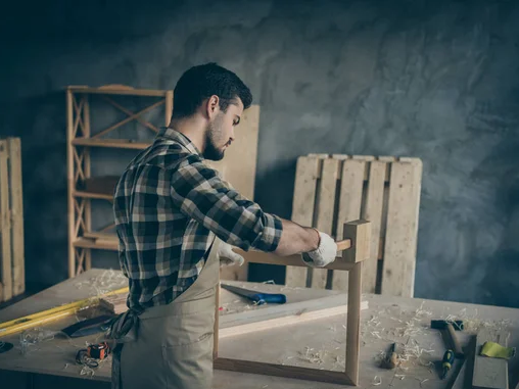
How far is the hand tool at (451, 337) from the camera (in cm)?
321.3
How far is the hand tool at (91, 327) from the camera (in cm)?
306.1
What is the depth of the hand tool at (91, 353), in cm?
274.8
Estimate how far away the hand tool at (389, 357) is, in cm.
277.3
